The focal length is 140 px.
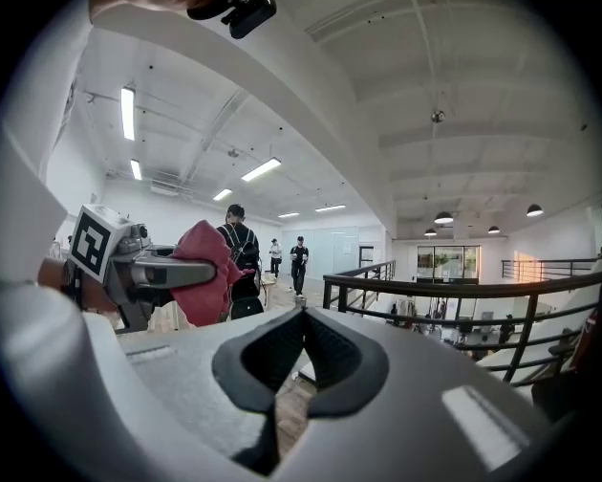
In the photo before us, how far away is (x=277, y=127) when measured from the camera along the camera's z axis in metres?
2.48

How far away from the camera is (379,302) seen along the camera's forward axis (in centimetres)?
291.3

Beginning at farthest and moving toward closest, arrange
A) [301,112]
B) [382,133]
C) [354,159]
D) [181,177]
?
1. [181,177]
2. [382,133]
3. [354,159]
4. [301,112]

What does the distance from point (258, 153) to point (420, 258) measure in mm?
8643

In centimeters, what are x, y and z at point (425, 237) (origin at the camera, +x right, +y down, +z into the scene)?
(632.2, -14.5, 592.5)

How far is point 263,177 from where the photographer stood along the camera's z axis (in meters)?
4.56

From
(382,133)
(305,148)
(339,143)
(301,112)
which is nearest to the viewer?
(301,112)

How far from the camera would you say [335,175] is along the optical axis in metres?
4.31

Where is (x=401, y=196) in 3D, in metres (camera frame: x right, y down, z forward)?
(3.829, -1.684, 4.660)

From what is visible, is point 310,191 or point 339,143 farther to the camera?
point 310,191

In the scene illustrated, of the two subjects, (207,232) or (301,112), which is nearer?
(207,232)

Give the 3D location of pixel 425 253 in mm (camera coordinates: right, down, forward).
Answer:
(6575, 712, 6156)

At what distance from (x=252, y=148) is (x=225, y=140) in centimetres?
69.8

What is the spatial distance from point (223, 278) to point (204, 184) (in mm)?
6244

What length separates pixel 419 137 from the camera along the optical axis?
6.984 feet

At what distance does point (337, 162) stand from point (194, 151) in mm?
3682

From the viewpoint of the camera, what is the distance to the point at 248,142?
9.520 feet

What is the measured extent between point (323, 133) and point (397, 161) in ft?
10.94

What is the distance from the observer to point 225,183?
190.98 inches

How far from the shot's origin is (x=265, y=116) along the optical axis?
85.29 inches

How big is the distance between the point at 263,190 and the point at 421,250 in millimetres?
8400

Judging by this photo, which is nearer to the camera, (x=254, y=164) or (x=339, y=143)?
(x=339, y=143)

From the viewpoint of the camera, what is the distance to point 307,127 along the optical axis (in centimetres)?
94.4
